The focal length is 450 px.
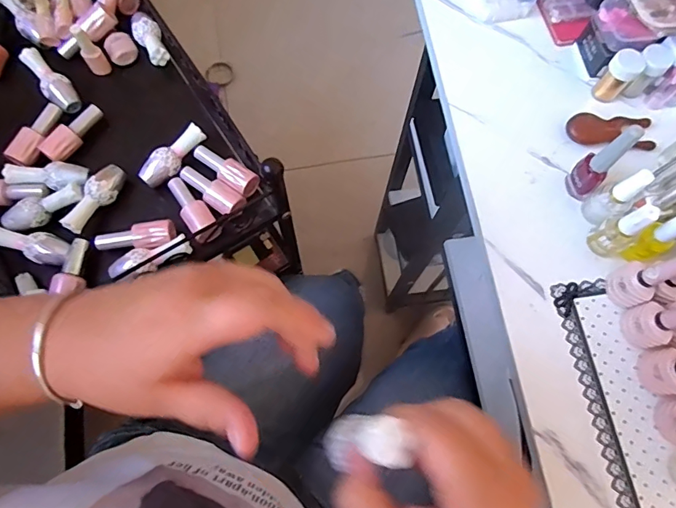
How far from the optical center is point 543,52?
52.3 cm

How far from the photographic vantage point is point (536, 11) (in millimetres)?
527

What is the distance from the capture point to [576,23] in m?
0.517

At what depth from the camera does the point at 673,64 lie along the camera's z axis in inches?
18.01

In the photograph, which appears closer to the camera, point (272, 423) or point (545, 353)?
point (545, 353)

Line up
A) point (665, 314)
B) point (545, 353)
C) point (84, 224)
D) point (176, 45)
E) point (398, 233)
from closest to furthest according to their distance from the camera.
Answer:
point (665, 314) < point (545, 353) < point (84, 224) < point (176, 45) < point (398, 233)

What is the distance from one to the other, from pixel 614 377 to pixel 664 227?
0.451 feet

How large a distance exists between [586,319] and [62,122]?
2.095 ft

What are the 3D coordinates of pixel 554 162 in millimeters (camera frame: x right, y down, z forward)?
(226, -94, 474)

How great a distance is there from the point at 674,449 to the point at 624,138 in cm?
26.6

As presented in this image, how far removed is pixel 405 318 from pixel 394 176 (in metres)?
0.388

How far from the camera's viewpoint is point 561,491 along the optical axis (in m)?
0.366

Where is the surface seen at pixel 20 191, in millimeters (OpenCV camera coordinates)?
(-372, -72, 536)

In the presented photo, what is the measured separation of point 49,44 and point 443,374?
2.220 ft

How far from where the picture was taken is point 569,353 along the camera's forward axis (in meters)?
0.406

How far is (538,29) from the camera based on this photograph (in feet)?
1.723

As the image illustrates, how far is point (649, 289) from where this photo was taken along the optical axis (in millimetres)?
386

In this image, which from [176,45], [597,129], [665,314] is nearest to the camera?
[665,314]

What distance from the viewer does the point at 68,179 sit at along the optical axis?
54.1 centimetres

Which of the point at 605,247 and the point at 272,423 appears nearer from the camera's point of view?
the point at 605,247

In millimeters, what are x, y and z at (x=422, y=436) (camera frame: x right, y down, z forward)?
(43, 92, 225)

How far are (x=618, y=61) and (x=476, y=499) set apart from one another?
0.458 meters
